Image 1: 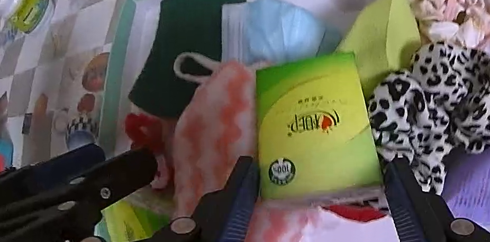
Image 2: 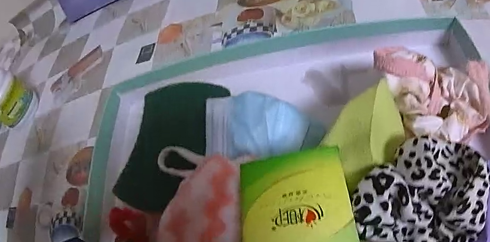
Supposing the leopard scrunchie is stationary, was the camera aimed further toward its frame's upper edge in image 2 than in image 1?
yes
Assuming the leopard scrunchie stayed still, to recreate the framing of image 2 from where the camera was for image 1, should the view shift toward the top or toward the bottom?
toward the top
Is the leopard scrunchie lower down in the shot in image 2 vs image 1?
yes
